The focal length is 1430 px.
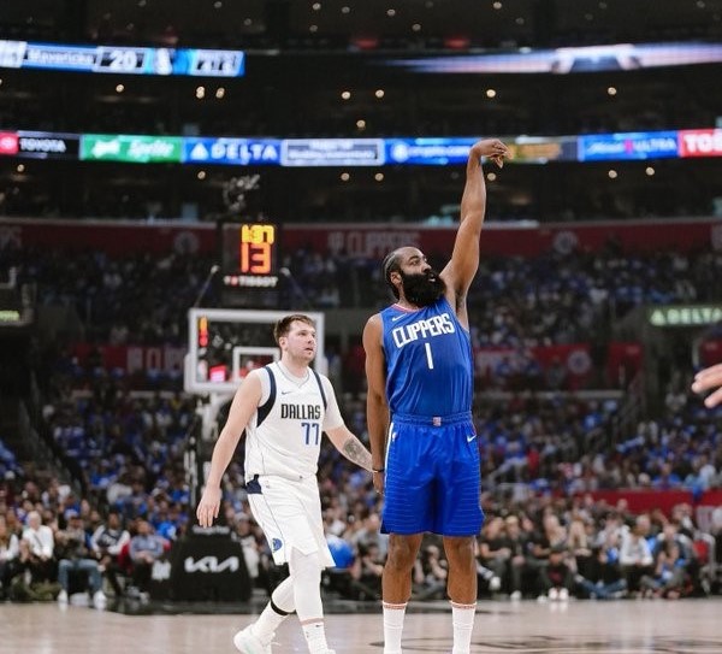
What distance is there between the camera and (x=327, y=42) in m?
46.2

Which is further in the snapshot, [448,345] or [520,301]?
[520,301]

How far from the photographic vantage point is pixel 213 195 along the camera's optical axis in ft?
158

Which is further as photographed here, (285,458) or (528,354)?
(528,354)

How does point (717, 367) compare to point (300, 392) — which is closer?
point (717, 367)

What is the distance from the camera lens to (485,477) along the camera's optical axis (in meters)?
32.2

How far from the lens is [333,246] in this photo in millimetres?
46656

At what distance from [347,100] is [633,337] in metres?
14.4

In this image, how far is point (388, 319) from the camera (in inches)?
327

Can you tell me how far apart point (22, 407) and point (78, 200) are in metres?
12.9

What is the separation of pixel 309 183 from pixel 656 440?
18803mm

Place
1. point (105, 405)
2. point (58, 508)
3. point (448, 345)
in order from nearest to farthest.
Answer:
point (448, 345), point (58, 508), point (105, 405)

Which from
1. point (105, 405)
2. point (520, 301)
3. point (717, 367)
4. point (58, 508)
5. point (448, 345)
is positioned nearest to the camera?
point (717, 367)

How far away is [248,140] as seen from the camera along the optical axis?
44.5 metres

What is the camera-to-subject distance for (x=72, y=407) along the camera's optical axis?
35.2 metres

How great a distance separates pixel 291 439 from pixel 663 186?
41089 mm

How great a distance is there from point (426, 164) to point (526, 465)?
15120 mm

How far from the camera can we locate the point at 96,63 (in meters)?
43.0

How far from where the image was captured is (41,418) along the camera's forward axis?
3472 centimetres

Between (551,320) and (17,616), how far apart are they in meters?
26.8

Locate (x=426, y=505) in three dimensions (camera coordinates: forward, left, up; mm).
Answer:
(8008, -367, -997)

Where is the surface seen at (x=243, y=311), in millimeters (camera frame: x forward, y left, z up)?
(19391, 1590, 212)

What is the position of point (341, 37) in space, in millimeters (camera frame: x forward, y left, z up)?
(46281, 642, 9342)
